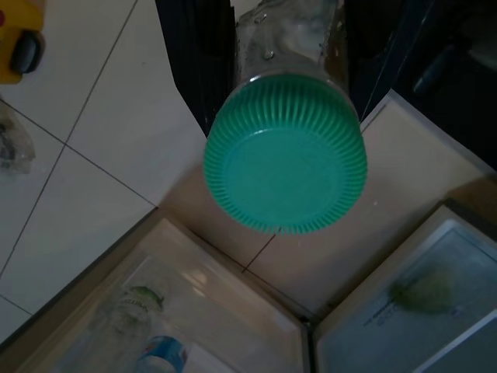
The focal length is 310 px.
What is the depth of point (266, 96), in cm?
6.1
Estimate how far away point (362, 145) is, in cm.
6.2
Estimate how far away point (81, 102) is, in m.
0.695
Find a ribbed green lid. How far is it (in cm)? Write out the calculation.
Pixel: (285, 167)
Edge pixels: (204, 153), (365, 153)
Size in the image = 365 - 204 = 161 px
Actual size: about 3.3 cm
Depth = focal length * actual size / size in the image = 310 * 3.3 / 161 = 6.4 cm
